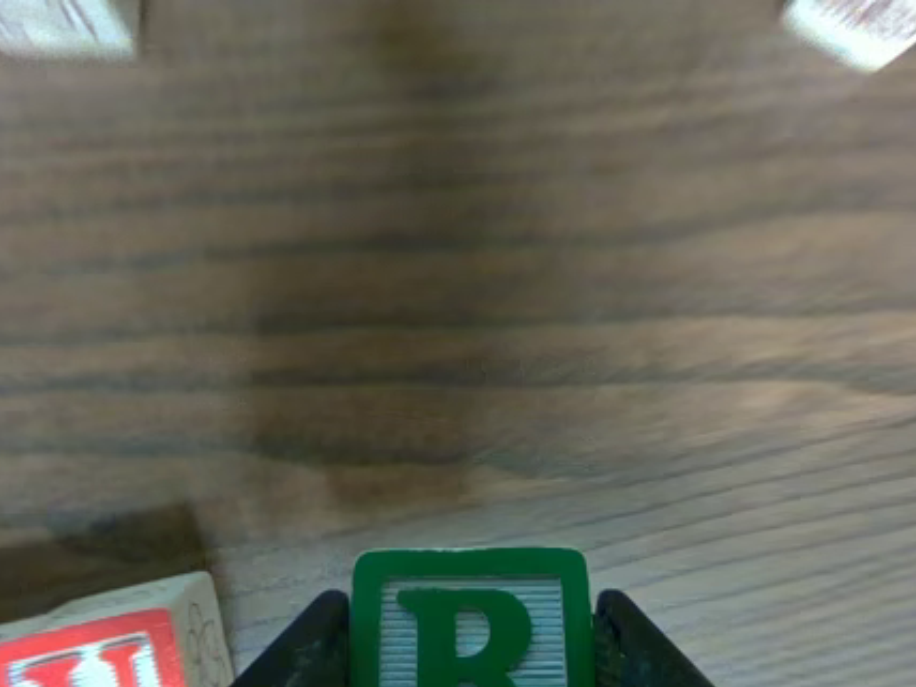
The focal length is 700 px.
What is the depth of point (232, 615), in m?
0.14
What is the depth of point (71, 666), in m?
0.11
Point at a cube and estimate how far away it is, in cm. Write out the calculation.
Location: (469, 621)
Edges: (352, 659), (591, 659)
Span in the image = 591 - 352 = 239 px
Actual span ~ 2.8 cm
Depth = focal length * actual span / span in the image = 700 * 2.8 / 239 = 8.2 cm
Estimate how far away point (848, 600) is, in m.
0.16
